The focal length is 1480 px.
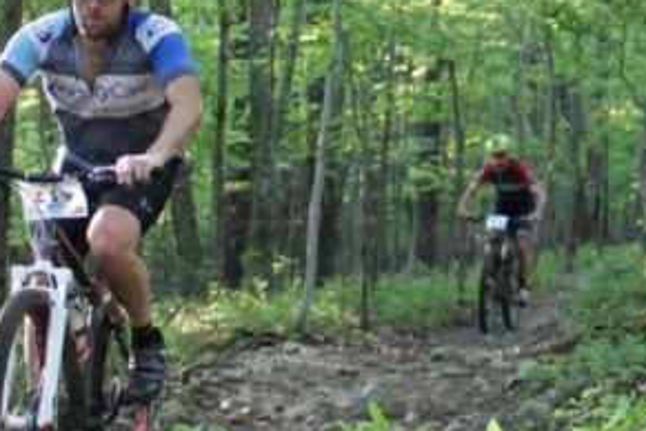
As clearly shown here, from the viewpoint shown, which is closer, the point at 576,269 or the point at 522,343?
the point at 522,343

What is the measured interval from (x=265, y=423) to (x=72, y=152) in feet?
13.4

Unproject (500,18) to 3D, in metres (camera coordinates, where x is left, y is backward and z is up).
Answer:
(-2.66, -22.07, 2.94)

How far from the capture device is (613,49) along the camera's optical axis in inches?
903

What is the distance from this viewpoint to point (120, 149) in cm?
629

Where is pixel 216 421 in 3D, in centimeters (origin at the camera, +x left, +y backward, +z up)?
(71, -989, -137)

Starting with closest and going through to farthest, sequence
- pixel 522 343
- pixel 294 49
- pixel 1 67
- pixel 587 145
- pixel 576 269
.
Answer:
pixel 1 67 → pixel 522 343 → pixel 294 49 → pixel 576 269 → pixel 587 145

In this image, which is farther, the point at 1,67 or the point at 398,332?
the point at 398,332

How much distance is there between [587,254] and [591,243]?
10.9 meters

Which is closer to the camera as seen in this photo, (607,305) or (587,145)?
(607,305)

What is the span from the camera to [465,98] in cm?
2569

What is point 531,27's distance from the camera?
2658cm

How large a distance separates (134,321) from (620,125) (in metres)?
28.3

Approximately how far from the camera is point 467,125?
30.8m

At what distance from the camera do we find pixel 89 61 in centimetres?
623

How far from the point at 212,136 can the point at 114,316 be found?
45.0 ft

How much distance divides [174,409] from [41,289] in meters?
4.20

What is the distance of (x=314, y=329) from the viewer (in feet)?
48.8

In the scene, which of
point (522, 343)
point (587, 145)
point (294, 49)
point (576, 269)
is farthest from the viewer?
point (587, 145)

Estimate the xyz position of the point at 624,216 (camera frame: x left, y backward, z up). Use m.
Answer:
(-12.43, -60.55, -0.05)

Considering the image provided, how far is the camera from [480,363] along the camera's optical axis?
43.8 ft

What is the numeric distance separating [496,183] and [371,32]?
2224 millimetres

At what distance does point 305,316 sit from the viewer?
14.4m
